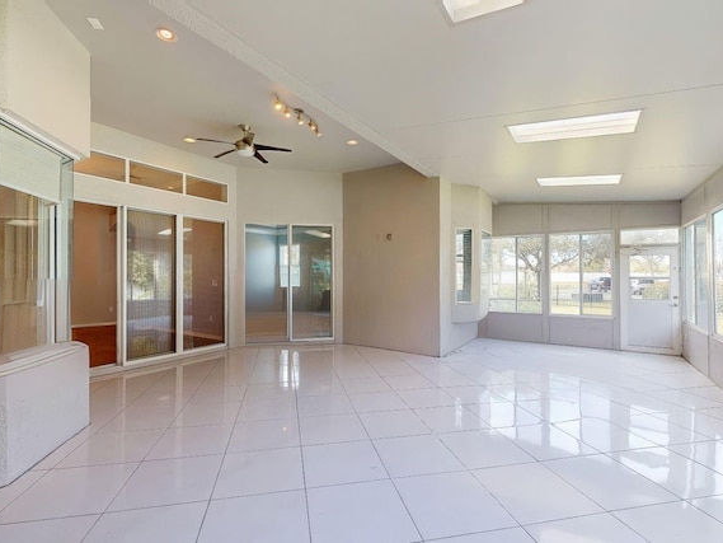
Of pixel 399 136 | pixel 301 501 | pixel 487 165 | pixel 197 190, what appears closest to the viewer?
pixel 301 501

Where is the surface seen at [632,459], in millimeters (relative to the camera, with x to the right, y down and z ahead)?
(2121, 1474, 3112)

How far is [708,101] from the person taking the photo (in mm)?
3383

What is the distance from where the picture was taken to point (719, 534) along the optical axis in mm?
2276

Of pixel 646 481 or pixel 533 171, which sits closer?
pixel 646 481

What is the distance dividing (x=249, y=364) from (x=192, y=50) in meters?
4.22

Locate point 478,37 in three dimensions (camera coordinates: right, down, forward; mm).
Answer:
(787, -1576, 2670)

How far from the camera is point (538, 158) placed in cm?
510

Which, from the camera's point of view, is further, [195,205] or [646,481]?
[195,205]

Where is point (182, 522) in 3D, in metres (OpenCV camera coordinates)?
(-1.06, 1.48, 2.34)

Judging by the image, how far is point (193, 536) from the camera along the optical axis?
7.30 ft

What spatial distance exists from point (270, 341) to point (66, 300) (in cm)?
417

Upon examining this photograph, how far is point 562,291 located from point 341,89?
643 cm

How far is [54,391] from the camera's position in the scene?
3216 mm

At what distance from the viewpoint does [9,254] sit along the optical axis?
10.4 ft

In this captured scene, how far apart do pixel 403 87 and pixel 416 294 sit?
3.92 metres

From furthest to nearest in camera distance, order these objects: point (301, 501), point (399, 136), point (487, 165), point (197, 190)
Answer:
point (197, 190), point (487, 165), point (399, 136), point (301, 501)

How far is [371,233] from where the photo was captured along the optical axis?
7.33m

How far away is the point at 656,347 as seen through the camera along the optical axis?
7143mm

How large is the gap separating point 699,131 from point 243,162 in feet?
20.4

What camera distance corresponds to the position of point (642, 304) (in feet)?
23.8

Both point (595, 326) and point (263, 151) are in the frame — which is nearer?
point (263, 151)

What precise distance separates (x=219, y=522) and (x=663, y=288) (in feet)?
26.2
